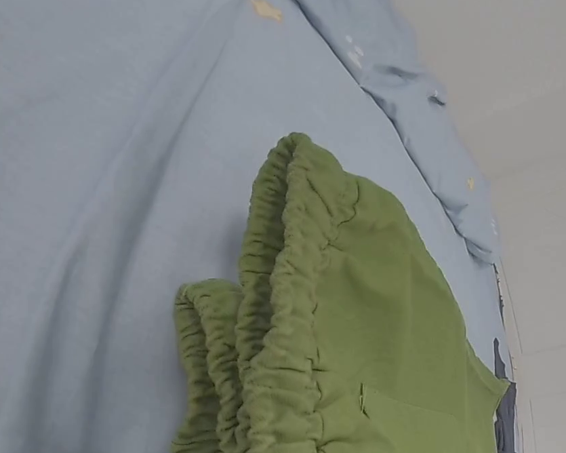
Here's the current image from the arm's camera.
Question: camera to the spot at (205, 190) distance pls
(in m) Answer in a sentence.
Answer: The distance between the lens and the spot at (205, 190) is 0.142 m.

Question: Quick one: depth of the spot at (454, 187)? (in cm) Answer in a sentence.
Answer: The spot at (454, 187) appears at a camera distance of 61.7 cm.

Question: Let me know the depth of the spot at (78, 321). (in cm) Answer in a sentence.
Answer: Relative to the camera, the spot at (78, 321) sits at a depth of 8.0 cm.

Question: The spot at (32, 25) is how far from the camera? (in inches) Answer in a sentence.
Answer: From the viewpoint of this photo, the spot at (32, 25) is 4.1 in away.

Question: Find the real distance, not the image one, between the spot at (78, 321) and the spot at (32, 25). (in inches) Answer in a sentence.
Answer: Between the spot at (78, 321) and the spot at (32, 25), the distance is 4.3 in.

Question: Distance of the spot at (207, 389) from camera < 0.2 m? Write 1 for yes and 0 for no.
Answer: 1

